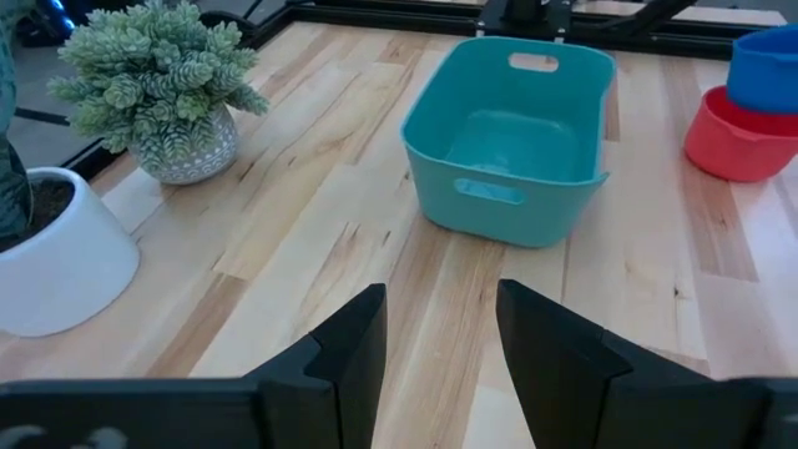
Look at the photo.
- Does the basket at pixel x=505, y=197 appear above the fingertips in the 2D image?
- Yes.
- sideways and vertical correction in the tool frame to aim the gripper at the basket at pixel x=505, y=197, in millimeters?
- Right: 62 mm / down: 21 mm.
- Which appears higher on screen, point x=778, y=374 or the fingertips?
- The fingertips.
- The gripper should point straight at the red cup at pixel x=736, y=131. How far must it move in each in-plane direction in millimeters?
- Right: 259 mm / up: 19 mm.
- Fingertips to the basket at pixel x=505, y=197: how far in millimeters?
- 191 mm.
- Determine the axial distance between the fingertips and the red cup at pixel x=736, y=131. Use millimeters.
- 235 mm.
